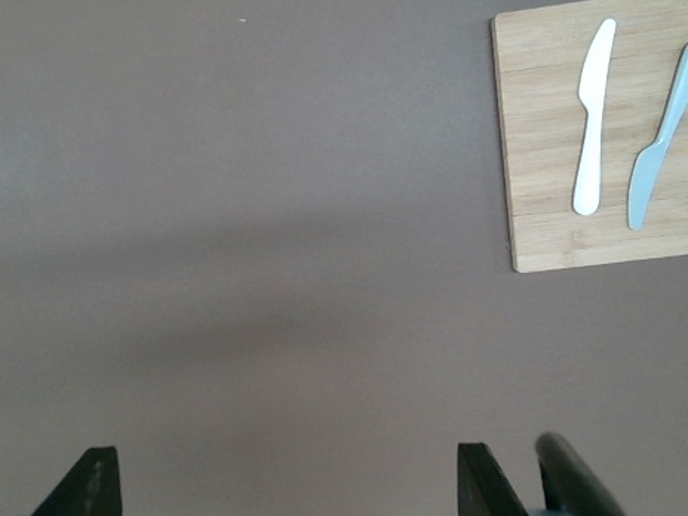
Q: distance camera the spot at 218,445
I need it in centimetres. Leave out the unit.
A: 60.4
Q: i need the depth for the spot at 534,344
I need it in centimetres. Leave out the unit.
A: 57.4
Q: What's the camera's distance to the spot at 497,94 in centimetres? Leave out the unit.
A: 52.8
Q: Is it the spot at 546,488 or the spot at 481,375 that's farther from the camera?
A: spot at 481,375
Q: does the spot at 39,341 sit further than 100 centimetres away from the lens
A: Nope.
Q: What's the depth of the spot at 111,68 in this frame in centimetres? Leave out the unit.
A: 54.2
